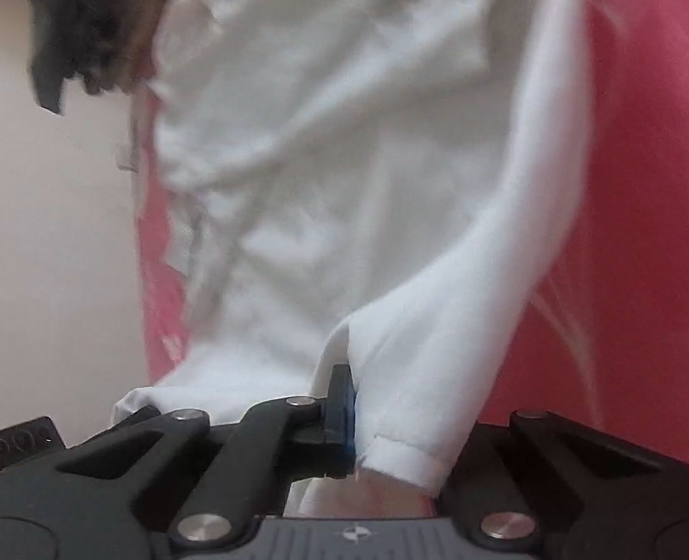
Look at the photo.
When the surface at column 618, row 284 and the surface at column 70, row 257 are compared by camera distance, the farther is the surface at column 70, row 257.
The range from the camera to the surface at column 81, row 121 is 137 cm.
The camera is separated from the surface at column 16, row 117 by 124 cm.
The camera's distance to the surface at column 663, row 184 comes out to 13 cm.
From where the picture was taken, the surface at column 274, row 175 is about 34 cm away.
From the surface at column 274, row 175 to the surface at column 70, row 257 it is 117 cm.
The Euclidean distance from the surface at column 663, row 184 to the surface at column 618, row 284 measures 3 cm.
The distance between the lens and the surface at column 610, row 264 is 14 cm.
